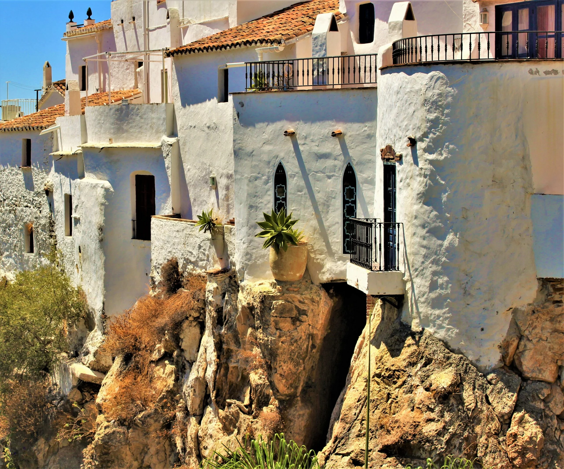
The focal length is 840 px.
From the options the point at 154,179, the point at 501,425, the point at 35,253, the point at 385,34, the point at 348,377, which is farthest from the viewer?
the point at 35,253

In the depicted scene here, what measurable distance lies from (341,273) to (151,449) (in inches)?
344

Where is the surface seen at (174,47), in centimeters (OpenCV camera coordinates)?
(-397, -688, 3100)

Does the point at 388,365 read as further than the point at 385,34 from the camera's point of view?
No

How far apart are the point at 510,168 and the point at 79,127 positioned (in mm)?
18459

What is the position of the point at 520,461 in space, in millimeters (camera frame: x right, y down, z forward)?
(4359, 4145, 15414)

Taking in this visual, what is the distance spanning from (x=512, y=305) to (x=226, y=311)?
851cm

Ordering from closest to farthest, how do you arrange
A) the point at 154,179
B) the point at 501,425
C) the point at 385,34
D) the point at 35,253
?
the point at 501,425 → the point at 385,34 → the point at 154,179 → the point at 35,253

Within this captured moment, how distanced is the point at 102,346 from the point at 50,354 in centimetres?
349

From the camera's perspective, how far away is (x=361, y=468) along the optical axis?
54.7 ft

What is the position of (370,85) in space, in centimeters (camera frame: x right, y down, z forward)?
(209, -352, 1998)

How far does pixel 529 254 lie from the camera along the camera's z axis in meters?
15.9

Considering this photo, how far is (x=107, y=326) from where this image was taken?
28.1 meters

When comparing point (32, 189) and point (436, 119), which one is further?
point (32, 189)

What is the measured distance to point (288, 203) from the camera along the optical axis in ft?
66.5

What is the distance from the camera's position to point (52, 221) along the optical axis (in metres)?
32.3

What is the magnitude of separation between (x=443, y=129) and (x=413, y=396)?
5.20 meters

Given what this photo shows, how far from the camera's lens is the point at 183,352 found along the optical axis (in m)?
24.2

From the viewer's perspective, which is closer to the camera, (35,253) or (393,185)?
(393,185)

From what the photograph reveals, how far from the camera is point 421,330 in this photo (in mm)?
16641

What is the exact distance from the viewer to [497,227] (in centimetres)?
1584

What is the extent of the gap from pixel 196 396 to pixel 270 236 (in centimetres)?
579

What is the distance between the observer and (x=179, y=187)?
26734 mm
